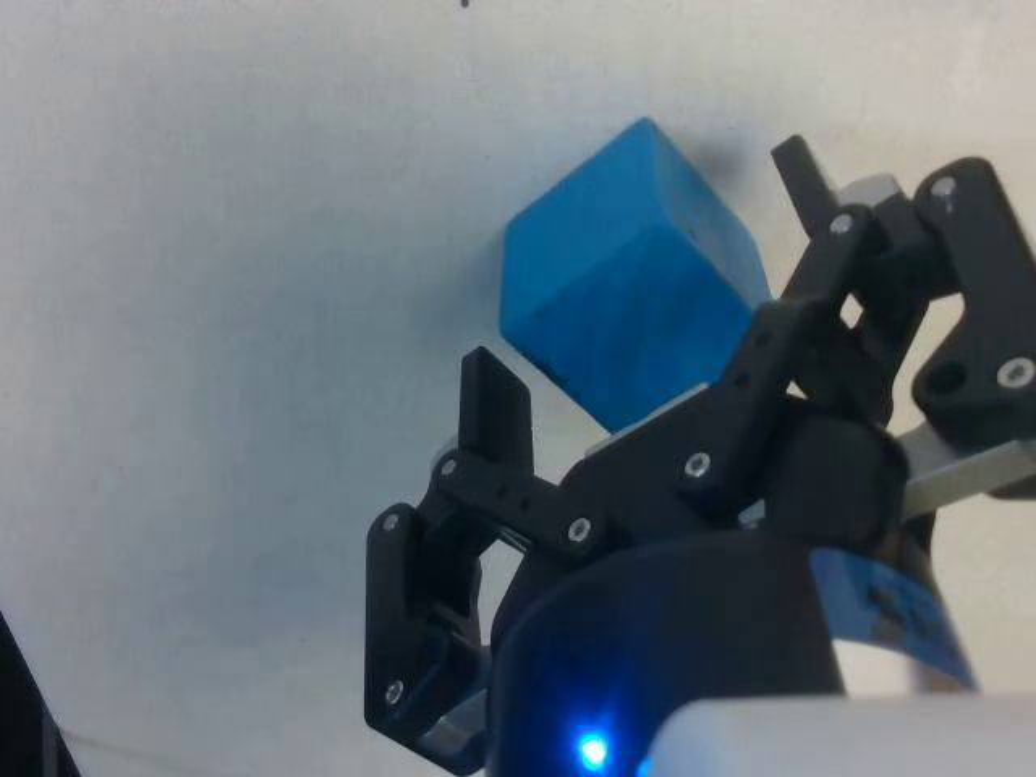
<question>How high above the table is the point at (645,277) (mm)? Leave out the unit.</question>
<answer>50</answer>
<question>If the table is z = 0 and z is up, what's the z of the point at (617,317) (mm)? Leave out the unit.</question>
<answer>50</answer>
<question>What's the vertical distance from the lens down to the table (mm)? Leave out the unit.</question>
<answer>235</answer>
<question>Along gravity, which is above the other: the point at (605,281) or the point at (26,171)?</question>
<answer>point at (605,281)</answer>
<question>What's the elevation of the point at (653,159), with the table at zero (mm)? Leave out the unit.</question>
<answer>22</answer>
